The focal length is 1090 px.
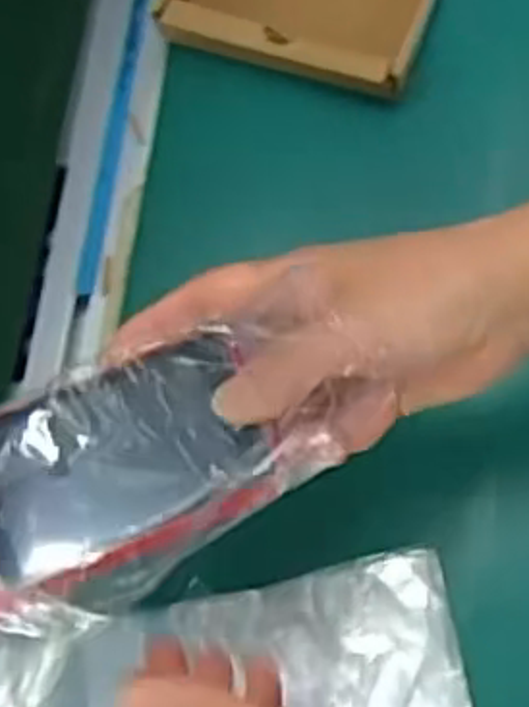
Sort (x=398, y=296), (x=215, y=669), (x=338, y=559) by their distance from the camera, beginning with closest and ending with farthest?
1. (x=398, y=296)
2. (x=215, y=669)
3. (x=338, y=559)

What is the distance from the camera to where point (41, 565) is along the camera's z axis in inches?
14.05

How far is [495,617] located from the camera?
0.465 m

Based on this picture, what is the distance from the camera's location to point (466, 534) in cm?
47.3

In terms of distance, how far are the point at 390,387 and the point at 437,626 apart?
0.150 metres

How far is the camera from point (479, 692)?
1.503 feet

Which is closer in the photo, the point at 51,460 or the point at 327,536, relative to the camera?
the point at 51,460

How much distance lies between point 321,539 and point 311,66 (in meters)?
0.227

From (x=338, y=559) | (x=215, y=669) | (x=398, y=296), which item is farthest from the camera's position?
(x=338, y=559)

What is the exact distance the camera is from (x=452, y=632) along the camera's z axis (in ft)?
1.525

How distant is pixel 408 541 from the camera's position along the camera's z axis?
476 mm

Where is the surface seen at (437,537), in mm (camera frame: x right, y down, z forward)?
(75, 78, 475)

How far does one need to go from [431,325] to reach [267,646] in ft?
0.593

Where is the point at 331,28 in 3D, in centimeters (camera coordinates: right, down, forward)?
(3.7, -18.3, 59.6)

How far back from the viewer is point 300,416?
36.1cm

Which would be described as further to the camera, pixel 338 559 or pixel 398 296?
pixel 338 559

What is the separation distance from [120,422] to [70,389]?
0.075ft

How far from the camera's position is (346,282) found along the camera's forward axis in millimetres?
347

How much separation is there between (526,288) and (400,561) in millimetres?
168

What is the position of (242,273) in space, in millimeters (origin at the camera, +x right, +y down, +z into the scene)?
(-7, -27, 371)

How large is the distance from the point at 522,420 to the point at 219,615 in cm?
15.3

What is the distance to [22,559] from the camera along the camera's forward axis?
360 mm

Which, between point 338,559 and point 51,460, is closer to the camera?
point 51,460
